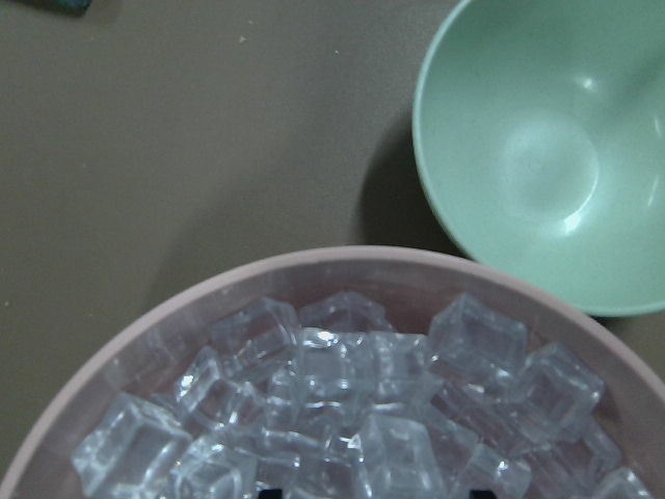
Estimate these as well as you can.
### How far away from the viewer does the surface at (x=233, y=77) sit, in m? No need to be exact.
0.23 meters

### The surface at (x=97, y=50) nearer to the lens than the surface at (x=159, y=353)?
No

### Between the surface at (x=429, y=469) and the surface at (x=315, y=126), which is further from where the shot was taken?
The surface at (x=315, y=126)

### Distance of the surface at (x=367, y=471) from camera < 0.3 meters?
Yes

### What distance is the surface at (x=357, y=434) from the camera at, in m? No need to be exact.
0.16 meters

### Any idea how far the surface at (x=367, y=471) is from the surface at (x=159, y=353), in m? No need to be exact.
0.08 meters

